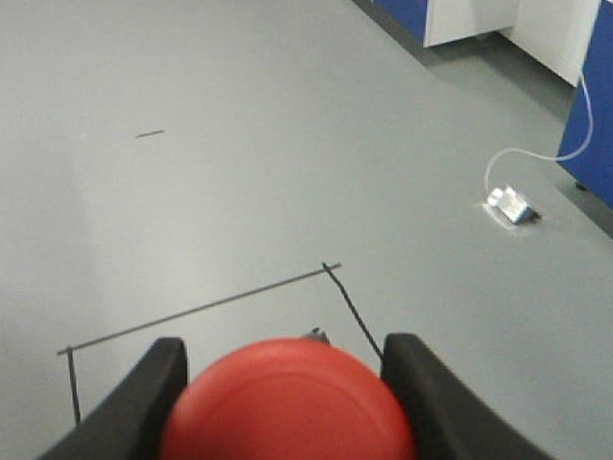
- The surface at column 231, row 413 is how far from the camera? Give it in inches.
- Approx. 3.8 inches
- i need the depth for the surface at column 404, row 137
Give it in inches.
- Approx. 75.3 inches
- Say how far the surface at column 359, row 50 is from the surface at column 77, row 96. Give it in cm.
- Approx. 98.3 centimeters
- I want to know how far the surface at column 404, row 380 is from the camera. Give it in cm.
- Approx. 10.8 centimeters
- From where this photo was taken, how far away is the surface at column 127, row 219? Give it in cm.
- Approx. 168.6 centimeters
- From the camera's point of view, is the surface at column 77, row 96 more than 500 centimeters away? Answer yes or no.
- No
